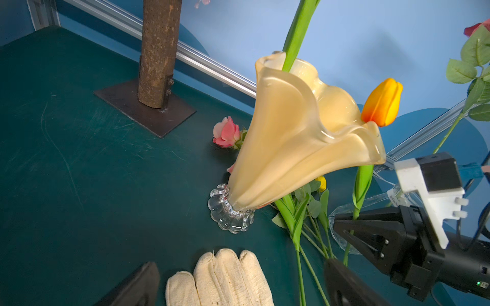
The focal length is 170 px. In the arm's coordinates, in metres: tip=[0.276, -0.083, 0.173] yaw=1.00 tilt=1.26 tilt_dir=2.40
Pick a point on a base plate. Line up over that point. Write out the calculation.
Base plate: at (144, 110)
Where the gripper would land: (180, 297)
Offset right in the image ≈ -0.135 m
Offset up in the image ≈ 0.273 m
Image right, in the arm's axes = (cos(yaw), sin(yaw)) = (cos(1.00), sin(1.00)) = (0.540, 0.841)
Image up, in the arm's axes = (-sin(yaw), cos(yaw)) = (-0.841, 0.540)
Move = offset right * image right + offset up * image up = -0.135 * (0.540, 0.841) + 0.273 * (-0.841, 0.540) = (-0.302, 0.034) m
New position = tip + move = (0.276, -0.083) + (-0.302, 0.034) = (-0.026, -0.049) m
Distance to move = sqrt((-0.302)^2 + 0.034^2) = 0.304 m
Lined up before the move (within 0.02 m)? 0.304 >= 0.02, so no
